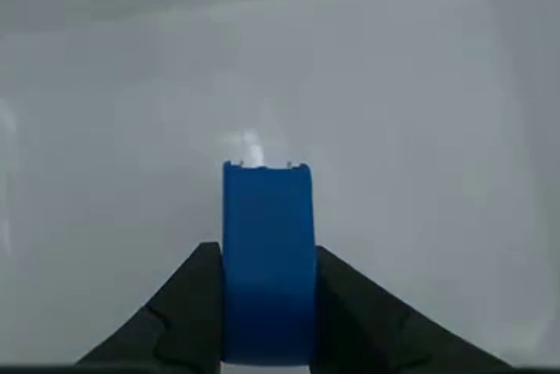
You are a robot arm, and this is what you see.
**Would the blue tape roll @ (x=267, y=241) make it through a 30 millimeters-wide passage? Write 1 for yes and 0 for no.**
1

